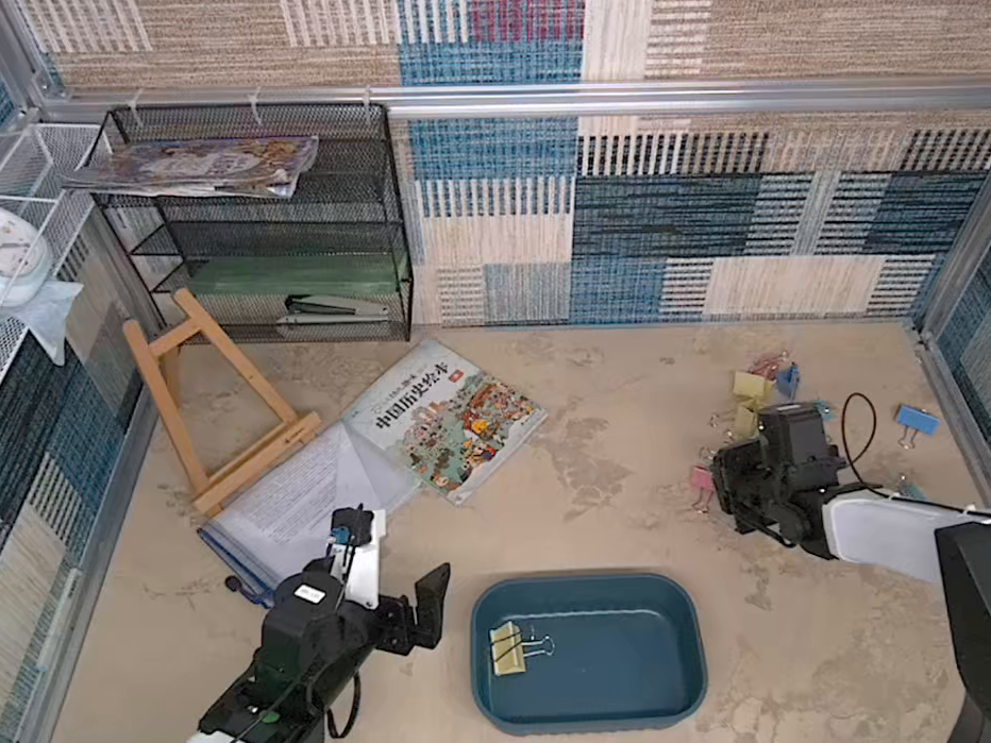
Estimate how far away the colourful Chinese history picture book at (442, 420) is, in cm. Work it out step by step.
Actual span: about 19.2 cm
Opposite edges: (395, 467), (489, 373)
Apparent span = sqrt((489 - 395)^2 + (467 - 373)^2) = 133 px
Focal length: about 810 px
Depth = focal length * actual span / apparent span = 810 * 19.2 / 133 = 116.9 cm
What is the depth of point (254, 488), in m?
1.039
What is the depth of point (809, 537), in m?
0.746
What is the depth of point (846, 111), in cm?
99.9
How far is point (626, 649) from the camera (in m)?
0.911
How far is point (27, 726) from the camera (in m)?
0.917
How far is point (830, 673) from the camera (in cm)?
89.5
